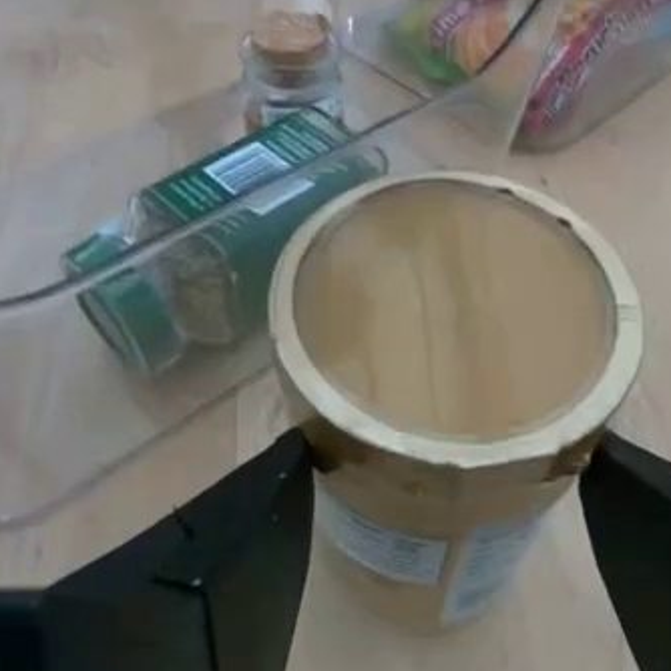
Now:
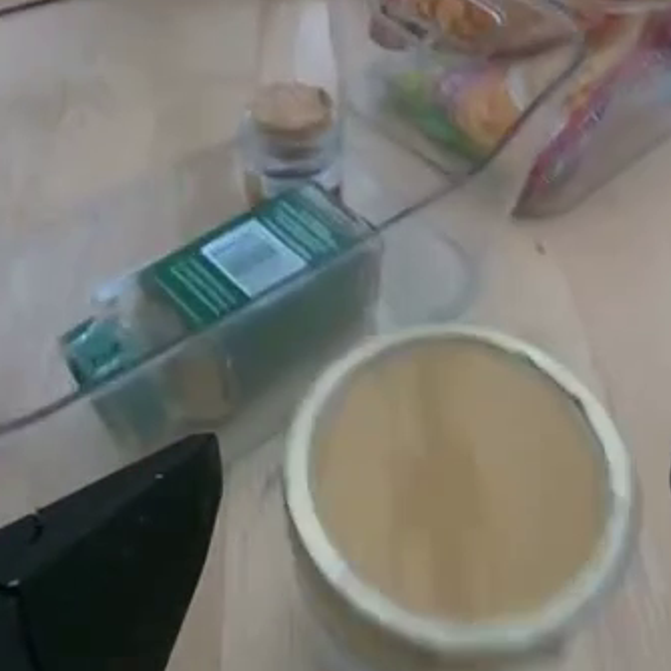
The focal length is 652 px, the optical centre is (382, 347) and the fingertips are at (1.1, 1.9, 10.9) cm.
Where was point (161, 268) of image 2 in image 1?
[161, 184]
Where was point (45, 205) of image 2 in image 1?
[42, 148]
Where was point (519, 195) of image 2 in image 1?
[518, 127]
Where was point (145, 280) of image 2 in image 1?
[147, 194]
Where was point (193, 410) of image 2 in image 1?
[199, 331]
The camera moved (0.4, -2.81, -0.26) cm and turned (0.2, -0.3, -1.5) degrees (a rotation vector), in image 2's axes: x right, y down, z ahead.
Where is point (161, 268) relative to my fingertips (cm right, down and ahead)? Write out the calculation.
Match in image 1: (161, 184)
Lens distortion: small
Corrected for the turn = (161, 184) rotated by (-0.2, 0.3, 1.5) degrees = (169, 181)
Parallax in y = 181 − 268 = -87 px
Pixels from centre = 181 − 347 = -166 px
Depth = (focal length × move down − pixels from centre × move ahead) ÷ parallax = (652 × (-2.81) − (-166) × (-0.26)) ÷ (-87) = (-1832.12 − 43.16) ÷ (-87) = -1875.28 ÷ (-87) = 21.6 cm
Right of the camera = (x − centre x) × depth ÷ focal length = (161 − 382) × 21.6 ÷ 652 = -7.3 cm
Down from the camera = (y − centre y) × depth ÷ focal length = (268 − 347) × 21.6 ÷ 652 = -2.6 cm
From the fingertips = (right, down, depth) − fingertips = (-7.3, -2.6, 21.6) − (1.1, 1.9, 10.9) = (-8.4, -4.5, 10.7) cm
Between the fingers? no
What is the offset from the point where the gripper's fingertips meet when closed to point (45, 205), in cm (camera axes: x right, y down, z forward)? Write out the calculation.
Match in image 1: (42, 148)
Lens distortion: small
Corrected for the turn = (42, 148) rotated by (-0.2, 0.3, 1.5) degrees = (52, 142)
Parallax in y = 142 − 205 = -63 px
Pixels from centre = 142 − 347 = -205 px
Depth = (focal length × move down − pixels from centre × move ahead) ÷ parallax = (652 × (-2.81) − (-205) × (-0.26)) ÷ (-63) = (-1832.12 − 53.3) ÷ (-63) = -1885.42 ÷ (-63) = 29.9 cm
Right of the camera ≈ -15.7 cm
Down from the camera ≈ -6.5 cm
From the fingertips = (right, down, depth) − fingertips = (-15.7, -6.5, 29.9) − (1.1, 1.9, 10.9) = (-16.8, -8.4, 19.0) cm
Between the fingers? no
